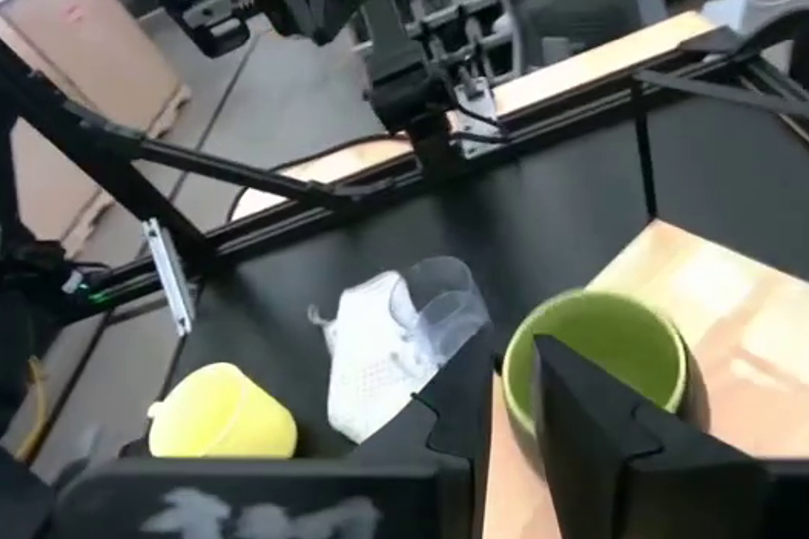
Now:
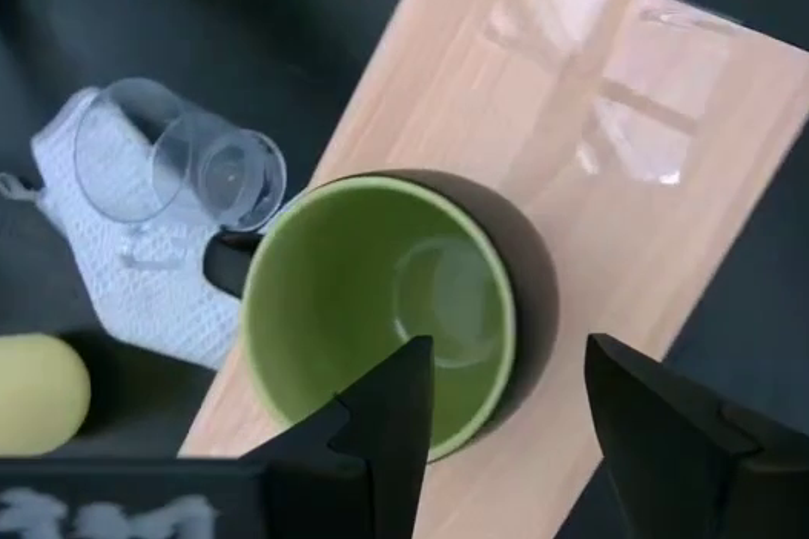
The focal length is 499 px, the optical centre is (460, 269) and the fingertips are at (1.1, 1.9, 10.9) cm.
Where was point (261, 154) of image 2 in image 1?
[489, 329]
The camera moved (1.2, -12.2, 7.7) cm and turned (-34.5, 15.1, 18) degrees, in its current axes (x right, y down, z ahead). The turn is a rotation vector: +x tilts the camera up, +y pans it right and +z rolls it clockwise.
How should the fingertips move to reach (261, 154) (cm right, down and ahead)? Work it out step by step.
Same point in image 1: (489, 329)
Lens distortion: small
With the camera's turn undone = (489, 329) rotated by (34.5, -15.1, -18) degrees = (316, 19)
Shift in y = 19 − 154 = -135 px
Pixels from centre = 19 − 269 = -250 px
Depth = (focal length × move down − pixels from centre × move ahead) / shift = (499 × (-12.2) − (-250) × 7.7) / (-135) = (-6087.8 − (-1925)) / (-135) = -4162.8 / (-135) = 30.8 cm
Right of the camera = (x − centre x) × depth / focal length = (261 − 460) × 30.8 / 499 = -12.3 cm
Down from the camera = (y − centre y) × depth / focal length = (154 − 269) × 30.8 / 499 = -7.1 cm
From the fingertips = (right, down, depth) − fingertips = (-12.3, -7.1, 30.8) − (1.1, 1.9, 10.9) = (-13.4, -9.0, 19.9) cm
Would the fingertips close on that exact spot? no
